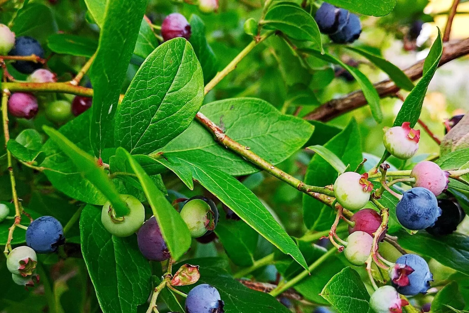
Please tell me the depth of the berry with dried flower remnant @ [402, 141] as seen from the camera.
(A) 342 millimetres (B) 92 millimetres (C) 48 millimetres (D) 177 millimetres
D
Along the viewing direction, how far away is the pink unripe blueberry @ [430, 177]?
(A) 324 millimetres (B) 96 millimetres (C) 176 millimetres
C
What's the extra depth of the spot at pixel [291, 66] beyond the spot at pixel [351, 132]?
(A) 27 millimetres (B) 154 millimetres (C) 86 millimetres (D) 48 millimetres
D
